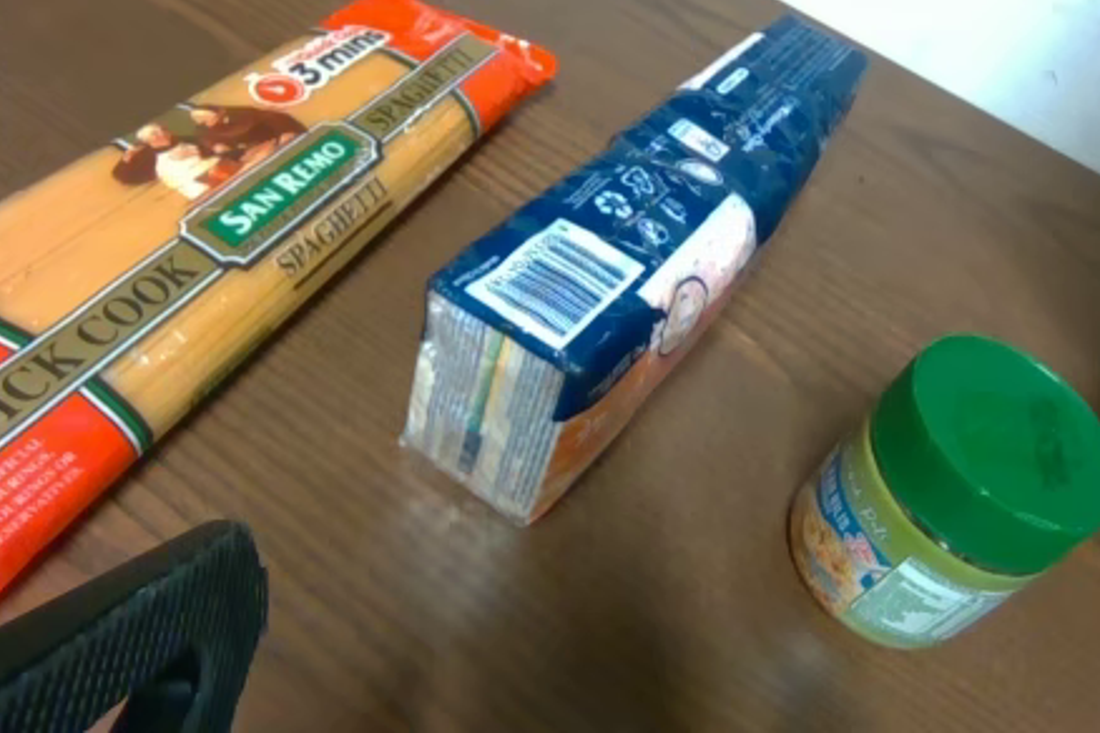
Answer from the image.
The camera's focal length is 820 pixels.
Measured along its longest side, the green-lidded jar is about 99mm.
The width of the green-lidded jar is 60mm.
